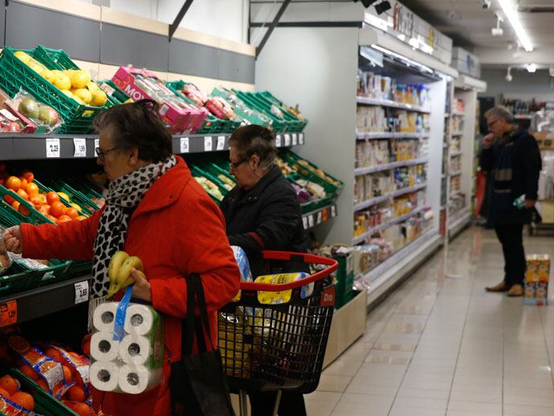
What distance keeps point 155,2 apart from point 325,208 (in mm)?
2205

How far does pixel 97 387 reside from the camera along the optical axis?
2424 mm

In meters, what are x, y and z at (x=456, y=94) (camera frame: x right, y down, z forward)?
(3.41, -2.14, 17.04)

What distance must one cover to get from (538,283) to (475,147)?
1110cm

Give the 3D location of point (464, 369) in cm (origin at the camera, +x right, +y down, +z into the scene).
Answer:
(135, 116, 643)

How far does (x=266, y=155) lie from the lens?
420 centimetres

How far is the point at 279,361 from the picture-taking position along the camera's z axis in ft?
10.9

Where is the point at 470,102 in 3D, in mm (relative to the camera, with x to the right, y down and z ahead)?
(3726, -2024, 17324)

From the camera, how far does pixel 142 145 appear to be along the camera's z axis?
258 cm

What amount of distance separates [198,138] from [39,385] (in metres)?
2.13

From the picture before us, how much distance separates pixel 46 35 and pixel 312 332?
7.28 feet

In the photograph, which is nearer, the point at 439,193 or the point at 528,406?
the point at 528,406

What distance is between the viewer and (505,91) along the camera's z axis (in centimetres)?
2369

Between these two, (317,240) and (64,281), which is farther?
(317,240)

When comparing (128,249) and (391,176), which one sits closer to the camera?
(128,249)

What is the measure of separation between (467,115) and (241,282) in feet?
48.4

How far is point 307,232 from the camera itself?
25.5ft

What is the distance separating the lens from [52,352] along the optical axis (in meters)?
3.61

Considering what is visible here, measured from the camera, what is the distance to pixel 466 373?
6291 millimetres

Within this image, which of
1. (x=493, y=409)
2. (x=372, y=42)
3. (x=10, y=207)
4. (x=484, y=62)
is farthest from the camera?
(x=484, y=62)

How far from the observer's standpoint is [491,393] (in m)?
5.80

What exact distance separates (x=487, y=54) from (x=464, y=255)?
26.0ft

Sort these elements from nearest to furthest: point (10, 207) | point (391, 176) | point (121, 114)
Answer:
point (121, 114) < point (10, 207) < point (391, 176)
